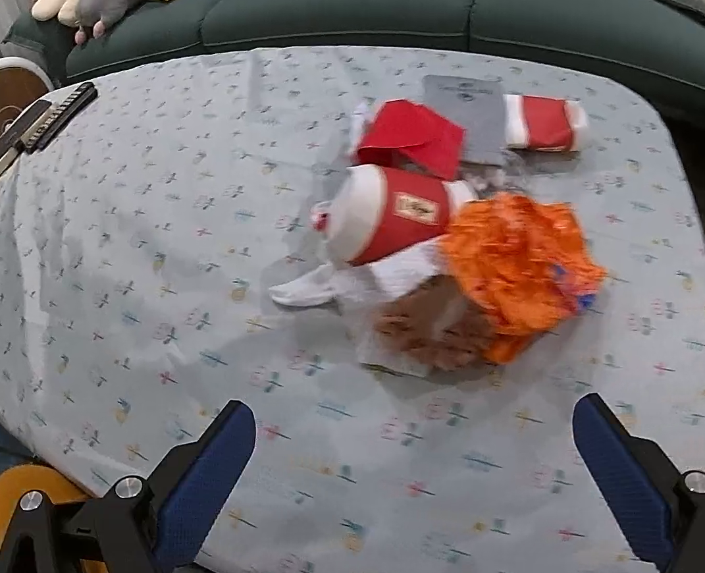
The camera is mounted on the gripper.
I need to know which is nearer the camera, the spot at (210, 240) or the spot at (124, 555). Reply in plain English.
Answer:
Looking at the spot at (210, 240) and the spot at (124, 555), what sits nearer the lens is the spot at (124, 555).
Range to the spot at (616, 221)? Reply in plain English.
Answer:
The spot at (616, 221) lies at roughly 29.0 cm from the camera.
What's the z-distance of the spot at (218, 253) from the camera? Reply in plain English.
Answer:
The z-distance from the camera to the spot at (218, 253) is 33.2 cm.
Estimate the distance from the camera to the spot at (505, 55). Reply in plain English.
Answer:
The camera sees the spot at (505, 55) at a depth of 75.4 cm.
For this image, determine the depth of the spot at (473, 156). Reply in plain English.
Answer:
From the viewpoint of this photo, the spot at (473, 156) is 30.7 cm away.
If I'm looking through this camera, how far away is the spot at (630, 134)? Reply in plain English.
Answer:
Measured from the camera, the spot at (630, 134) is 34.4 cm away.
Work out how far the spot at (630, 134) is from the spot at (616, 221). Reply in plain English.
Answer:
The spot at (630, 134) and the spot at (616, 221) sit about 14.7 cm from each other.
